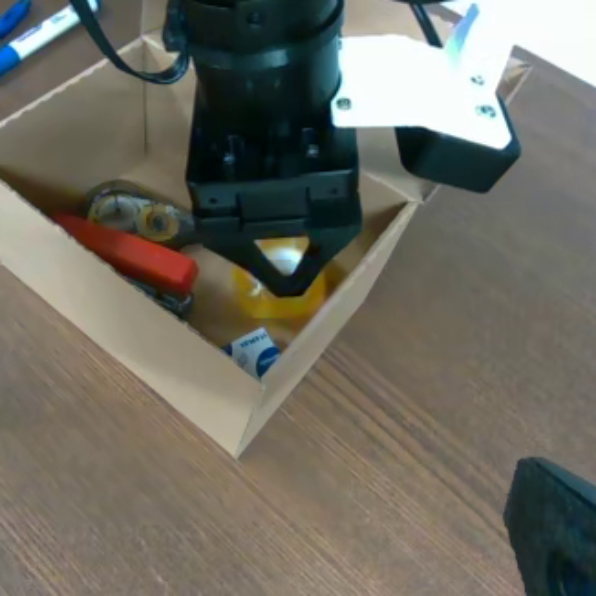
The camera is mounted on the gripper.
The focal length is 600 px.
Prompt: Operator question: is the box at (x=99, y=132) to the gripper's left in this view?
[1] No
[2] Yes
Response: [2]

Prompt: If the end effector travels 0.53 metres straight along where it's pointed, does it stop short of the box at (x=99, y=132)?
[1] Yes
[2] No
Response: [2]

